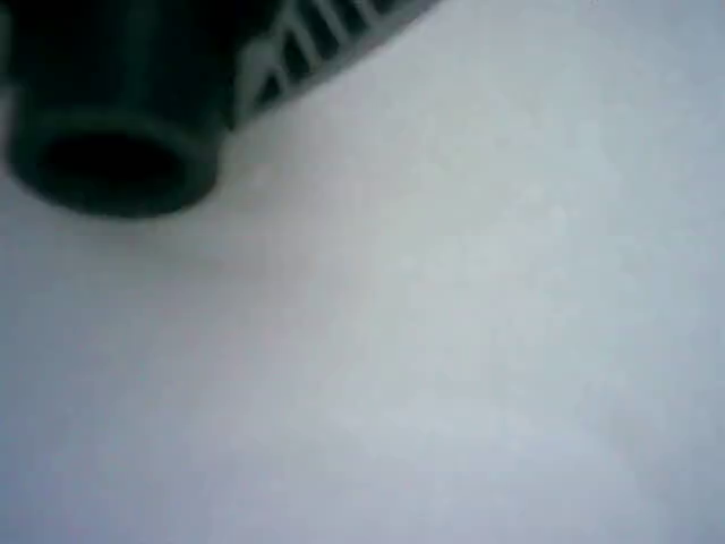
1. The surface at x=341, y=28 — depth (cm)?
roughly 6.7 cm
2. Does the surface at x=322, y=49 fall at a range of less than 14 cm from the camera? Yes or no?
yes
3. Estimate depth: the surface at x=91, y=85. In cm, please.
roughly 6.2 cm
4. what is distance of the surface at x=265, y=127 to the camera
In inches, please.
roughly 4.2 in
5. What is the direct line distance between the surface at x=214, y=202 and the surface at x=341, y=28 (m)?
roughly 0.058 m
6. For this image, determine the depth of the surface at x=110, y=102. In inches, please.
roughly 2.5 in
